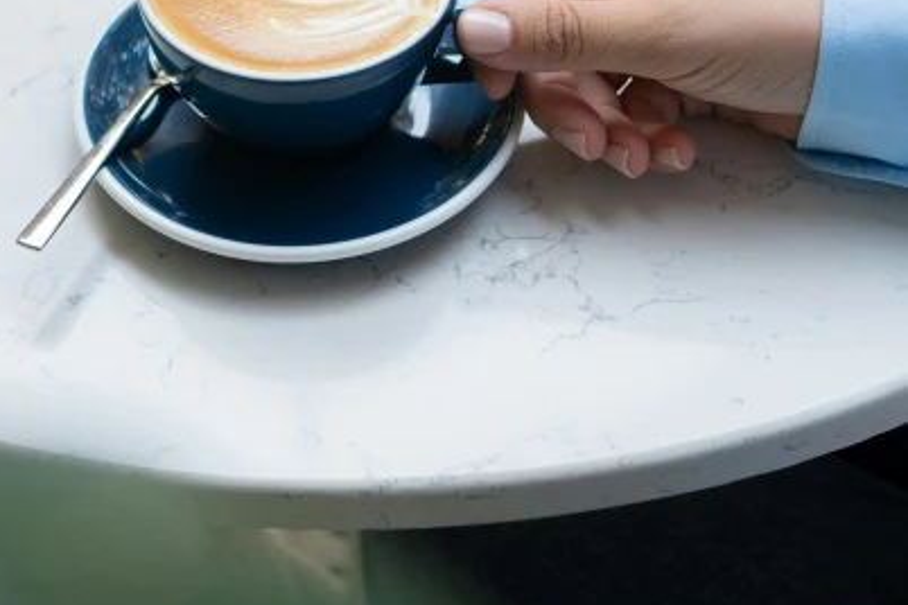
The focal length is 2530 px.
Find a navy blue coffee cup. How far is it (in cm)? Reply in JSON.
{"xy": [324, 93], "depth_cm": 78.9}
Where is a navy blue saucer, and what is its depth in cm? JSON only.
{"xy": [290, 186], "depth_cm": 81.8}
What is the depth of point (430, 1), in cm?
81.6
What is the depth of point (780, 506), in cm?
95.0
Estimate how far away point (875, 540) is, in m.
0.936
